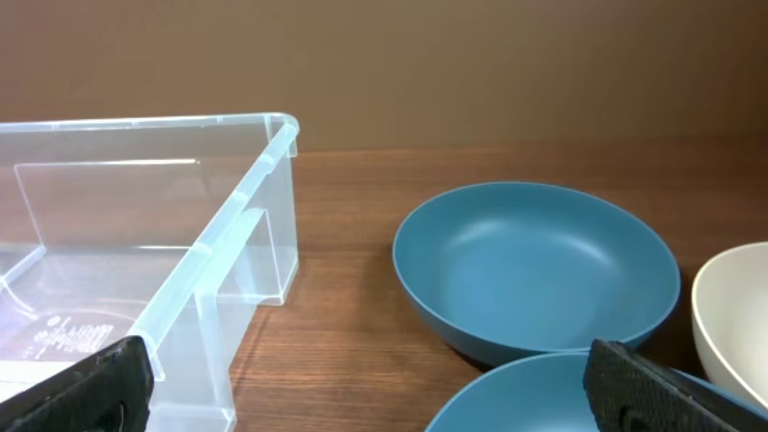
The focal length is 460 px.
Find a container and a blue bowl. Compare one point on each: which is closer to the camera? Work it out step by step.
Container: at (118, 232), depth ≈ 44.6 cm
Blue bowl: at (538, 272), depth ≈ 38.4 cm
Depths: 38.4 < 44.6
Closer to the camera: blue bowl
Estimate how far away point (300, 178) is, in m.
0.57
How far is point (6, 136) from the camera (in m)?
0.41
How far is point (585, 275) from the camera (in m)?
0.37
